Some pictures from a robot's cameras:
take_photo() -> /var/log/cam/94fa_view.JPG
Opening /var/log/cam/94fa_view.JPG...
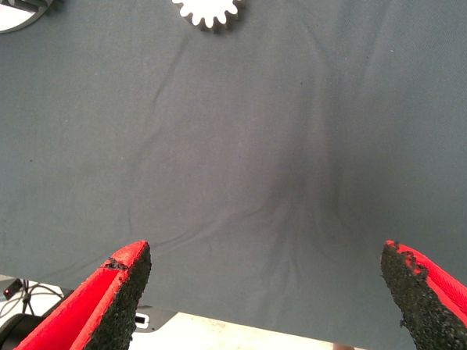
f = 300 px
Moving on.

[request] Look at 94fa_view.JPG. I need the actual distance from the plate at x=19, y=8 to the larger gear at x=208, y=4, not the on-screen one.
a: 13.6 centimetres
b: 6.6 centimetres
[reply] a
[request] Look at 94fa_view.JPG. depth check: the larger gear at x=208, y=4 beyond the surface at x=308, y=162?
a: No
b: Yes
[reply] a
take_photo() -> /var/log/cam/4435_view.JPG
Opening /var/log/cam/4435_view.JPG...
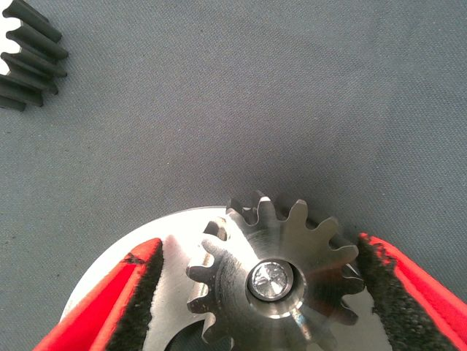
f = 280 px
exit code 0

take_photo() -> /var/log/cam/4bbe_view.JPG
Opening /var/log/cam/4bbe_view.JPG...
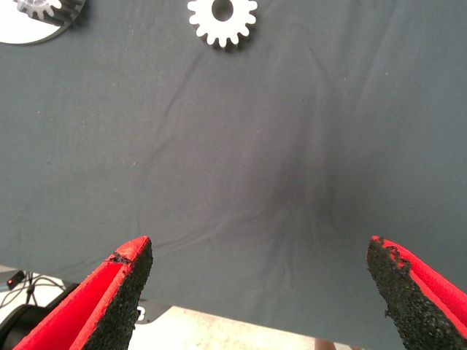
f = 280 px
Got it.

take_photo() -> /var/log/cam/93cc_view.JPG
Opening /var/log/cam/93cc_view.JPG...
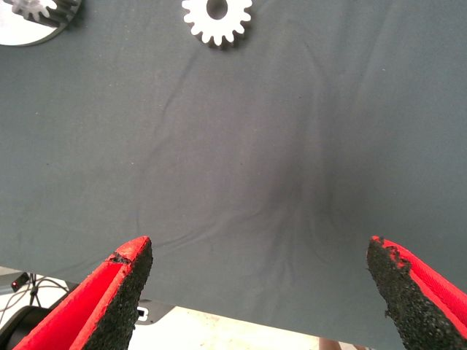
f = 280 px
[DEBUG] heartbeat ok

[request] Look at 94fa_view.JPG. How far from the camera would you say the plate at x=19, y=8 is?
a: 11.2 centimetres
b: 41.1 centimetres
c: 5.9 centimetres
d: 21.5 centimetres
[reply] d
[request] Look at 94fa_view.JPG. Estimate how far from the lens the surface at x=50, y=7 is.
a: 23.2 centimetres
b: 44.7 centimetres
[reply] a
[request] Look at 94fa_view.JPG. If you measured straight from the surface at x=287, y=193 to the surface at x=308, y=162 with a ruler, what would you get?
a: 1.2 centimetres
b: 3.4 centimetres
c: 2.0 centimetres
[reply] b
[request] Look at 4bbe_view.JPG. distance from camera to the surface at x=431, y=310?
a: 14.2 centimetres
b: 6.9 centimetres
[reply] b
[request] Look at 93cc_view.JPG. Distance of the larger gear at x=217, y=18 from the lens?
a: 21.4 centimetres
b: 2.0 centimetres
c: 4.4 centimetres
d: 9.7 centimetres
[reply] a
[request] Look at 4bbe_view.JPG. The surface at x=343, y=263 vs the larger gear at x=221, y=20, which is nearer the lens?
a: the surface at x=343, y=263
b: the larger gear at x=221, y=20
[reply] b
